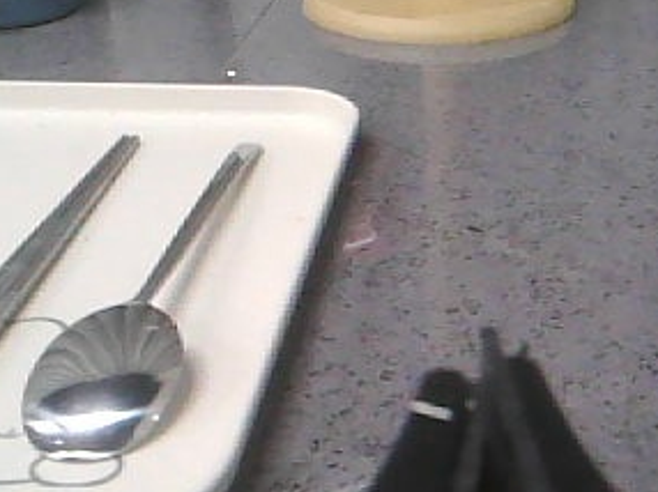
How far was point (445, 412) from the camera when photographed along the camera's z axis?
4.03 inches

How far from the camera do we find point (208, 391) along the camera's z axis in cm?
29.7

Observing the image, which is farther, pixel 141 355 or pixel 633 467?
pixel 141 355

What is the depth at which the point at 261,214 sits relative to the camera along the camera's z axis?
385 millimetres

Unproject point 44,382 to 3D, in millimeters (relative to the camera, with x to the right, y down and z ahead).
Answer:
(-69, 33, 295)

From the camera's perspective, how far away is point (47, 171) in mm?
429

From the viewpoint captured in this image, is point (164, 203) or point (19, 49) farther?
point (19, 49)

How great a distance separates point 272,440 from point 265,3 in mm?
397

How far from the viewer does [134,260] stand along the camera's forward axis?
36.3 cm

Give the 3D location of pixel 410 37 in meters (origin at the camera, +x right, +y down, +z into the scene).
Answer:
(0.040, -0.103, 0.553)

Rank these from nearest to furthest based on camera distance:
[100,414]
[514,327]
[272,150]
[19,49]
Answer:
[100,414] → [514,327] → [272,150] → [19,49]

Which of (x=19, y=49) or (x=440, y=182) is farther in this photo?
(x=19, y=49)

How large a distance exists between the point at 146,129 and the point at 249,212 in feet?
0.31

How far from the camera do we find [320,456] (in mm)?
272

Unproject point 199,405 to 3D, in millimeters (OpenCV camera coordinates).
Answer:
(-32, 39, 292)

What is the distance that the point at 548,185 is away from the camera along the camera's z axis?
39.7 cm

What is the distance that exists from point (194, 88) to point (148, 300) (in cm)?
14.9

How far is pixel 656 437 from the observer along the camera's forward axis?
0.877 ft

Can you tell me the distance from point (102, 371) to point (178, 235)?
0.272ft

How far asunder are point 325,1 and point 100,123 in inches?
6.78

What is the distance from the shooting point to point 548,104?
46.8 cm

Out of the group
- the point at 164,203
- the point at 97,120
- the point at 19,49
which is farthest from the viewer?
the point at 19,49

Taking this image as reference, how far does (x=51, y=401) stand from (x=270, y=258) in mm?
89
